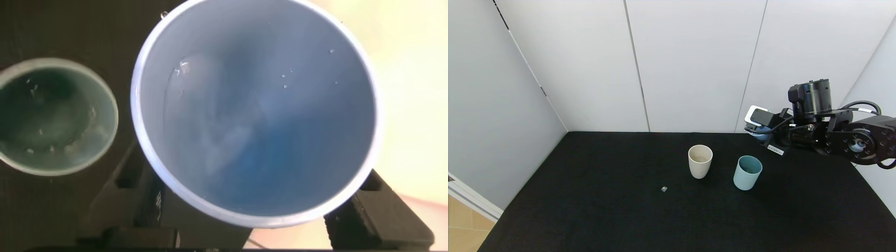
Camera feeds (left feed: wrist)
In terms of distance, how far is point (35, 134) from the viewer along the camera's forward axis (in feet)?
0.678

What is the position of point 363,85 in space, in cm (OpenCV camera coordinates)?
(5.2, -1.6, 8.3)

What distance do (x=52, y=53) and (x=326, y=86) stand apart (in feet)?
0.802

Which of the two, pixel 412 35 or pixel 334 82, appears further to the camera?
pixel 412 35

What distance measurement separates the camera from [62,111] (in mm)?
218

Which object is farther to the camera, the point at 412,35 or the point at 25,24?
the point at 412,35

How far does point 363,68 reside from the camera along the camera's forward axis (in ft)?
0.271

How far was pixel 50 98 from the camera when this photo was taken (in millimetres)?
209

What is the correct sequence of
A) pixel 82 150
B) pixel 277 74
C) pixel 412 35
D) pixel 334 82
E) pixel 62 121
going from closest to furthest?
pixel 334 82 → pixel 277 74 → pixel 82 150 → pixel 62 121 → pixel 412 35

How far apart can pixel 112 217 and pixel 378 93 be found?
0.096 metres

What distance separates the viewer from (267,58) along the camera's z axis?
11.2 cm

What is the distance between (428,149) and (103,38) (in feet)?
1.762

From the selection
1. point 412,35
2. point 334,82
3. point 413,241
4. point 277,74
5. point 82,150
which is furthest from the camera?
point 412,35

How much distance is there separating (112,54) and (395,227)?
28.1 centimetres

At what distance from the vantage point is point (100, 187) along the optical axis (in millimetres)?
262

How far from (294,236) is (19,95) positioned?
479 mm

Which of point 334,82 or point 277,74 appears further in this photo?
point 277,74

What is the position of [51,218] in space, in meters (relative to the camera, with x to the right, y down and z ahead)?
(-0.176, 0.093, 0.232)

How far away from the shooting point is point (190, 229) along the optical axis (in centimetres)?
36.9

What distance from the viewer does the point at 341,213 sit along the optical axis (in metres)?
0.079

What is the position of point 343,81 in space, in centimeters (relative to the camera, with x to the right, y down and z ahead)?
(4.9, -1.9, 9.1)

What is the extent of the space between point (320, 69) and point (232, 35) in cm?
4.1

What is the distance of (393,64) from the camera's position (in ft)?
1.255
